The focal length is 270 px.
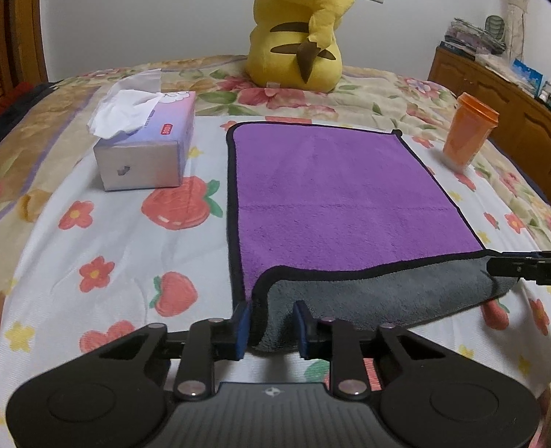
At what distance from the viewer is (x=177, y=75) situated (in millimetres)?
629

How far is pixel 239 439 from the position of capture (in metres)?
0.04

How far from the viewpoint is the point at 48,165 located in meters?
0.29

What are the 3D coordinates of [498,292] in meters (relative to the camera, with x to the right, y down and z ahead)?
(0.230, 0.065, 0.203)

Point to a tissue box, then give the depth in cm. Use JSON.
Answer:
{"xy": [147, 145], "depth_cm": 22.7}

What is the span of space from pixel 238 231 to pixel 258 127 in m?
0.21

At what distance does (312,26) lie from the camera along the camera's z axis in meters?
0.46

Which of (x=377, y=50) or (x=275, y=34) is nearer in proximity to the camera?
(x=275, y=34)

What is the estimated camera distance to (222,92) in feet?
1.71

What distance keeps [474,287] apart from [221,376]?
227 millimetres

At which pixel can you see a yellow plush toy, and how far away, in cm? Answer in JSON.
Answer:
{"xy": [297, 39], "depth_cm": 50.1}

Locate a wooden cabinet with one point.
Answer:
(509, 101)

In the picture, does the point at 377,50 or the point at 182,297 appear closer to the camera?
the point at 182,297

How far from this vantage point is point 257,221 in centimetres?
23.9

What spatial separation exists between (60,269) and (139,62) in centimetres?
156.5

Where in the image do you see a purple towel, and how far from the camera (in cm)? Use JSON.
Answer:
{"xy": [337, 189], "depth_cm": 29.1}

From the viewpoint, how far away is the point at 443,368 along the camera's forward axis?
5.8cm

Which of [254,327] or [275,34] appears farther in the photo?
[275,34]

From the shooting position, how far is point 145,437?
1.43 inches

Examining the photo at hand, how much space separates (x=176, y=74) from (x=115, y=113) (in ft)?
1.66

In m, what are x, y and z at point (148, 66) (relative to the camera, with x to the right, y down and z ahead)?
(-0.391, -0.499, 0.677)
